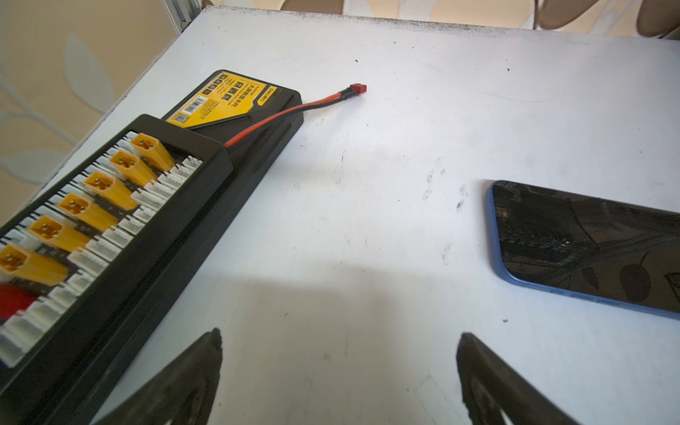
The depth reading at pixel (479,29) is 0.312 m.
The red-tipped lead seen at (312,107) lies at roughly 0.194 m from the camera.
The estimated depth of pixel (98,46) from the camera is 0.259 m.
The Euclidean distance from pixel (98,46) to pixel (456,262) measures 0.409 m.
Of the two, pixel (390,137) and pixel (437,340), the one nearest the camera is pixel (437,340).
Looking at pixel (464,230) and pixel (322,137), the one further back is pixel (322,137).
